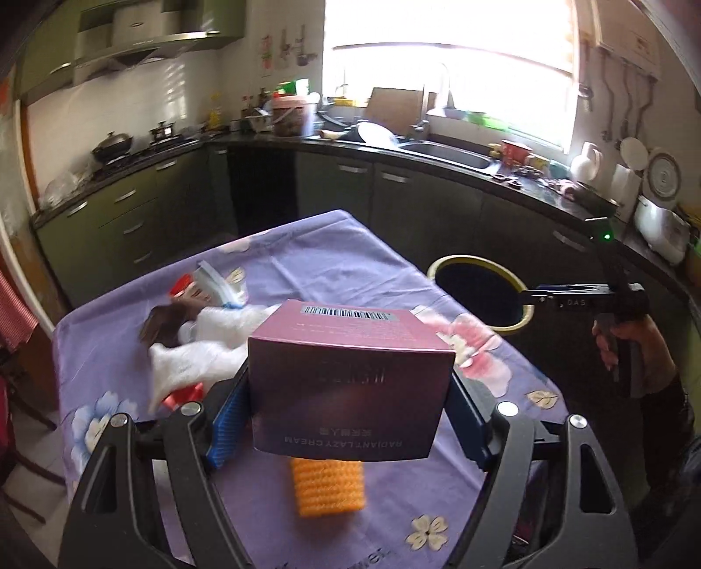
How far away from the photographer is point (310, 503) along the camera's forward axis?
0.525ft

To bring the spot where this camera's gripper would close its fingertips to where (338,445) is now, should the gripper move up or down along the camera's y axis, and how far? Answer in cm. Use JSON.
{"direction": "down", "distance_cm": 2.6}

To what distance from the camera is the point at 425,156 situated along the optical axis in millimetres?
821

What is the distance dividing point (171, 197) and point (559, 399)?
196.2 cm

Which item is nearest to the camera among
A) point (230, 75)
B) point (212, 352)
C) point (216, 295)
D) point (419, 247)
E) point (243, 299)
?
point (212, 352)

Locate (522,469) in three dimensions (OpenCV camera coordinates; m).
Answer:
(0.043, 0.046, 0.045)

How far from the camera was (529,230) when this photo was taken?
670mm

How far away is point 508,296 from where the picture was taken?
53.1 cm

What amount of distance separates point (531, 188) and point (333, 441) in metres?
0.93

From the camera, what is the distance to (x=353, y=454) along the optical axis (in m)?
0.09

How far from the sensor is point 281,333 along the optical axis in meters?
0.09

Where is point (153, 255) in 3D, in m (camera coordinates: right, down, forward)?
(-1.293, -0.206, 1.445)

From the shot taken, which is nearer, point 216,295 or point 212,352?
point 212,352

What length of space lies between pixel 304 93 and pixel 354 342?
1.38 m

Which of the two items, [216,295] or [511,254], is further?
[511,254]

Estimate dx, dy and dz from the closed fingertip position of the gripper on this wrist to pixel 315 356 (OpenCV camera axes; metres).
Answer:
(-0.010, -0.012, -0.044)

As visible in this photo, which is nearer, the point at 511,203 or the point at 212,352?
the point at 212,352

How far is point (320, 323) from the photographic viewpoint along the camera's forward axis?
107 mm

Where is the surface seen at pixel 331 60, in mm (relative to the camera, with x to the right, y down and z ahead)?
(-105, -1421, 1247)

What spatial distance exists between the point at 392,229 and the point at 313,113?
70.2 cm

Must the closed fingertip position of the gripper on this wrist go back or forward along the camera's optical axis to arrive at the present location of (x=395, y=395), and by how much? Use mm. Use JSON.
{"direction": "back", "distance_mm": 42}

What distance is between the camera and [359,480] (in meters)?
0.18

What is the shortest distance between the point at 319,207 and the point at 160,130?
137.7cm

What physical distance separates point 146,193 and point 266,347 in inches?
69.63

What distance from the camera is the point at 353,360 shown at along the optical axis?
0.285 ft

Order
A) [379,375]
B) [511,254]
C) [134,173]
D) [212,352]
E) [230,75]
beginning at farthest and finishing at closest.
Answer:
[230,75]
[134,173]
[511,254]
[212,352]
[379,375]

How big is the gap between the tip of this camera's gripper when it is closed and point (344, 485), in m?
0.13
